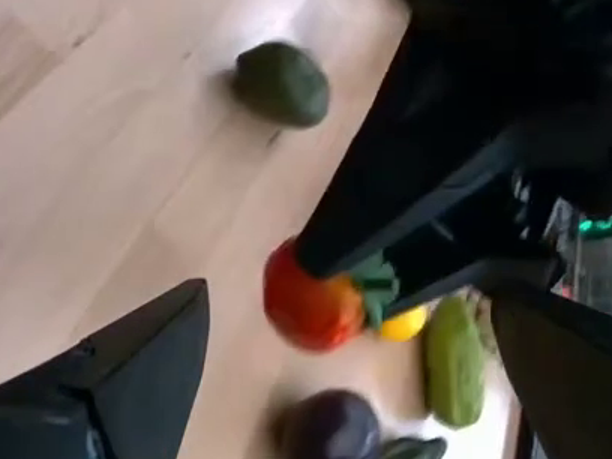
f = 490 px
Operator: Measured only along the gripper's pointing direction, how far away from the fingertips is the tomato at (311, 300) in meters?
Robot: 0.008 m along the approach axis.
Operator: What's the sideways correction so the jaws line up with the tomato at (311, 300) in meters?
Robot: Roughly 0.008 m to the left for the tomato at (311, 300).
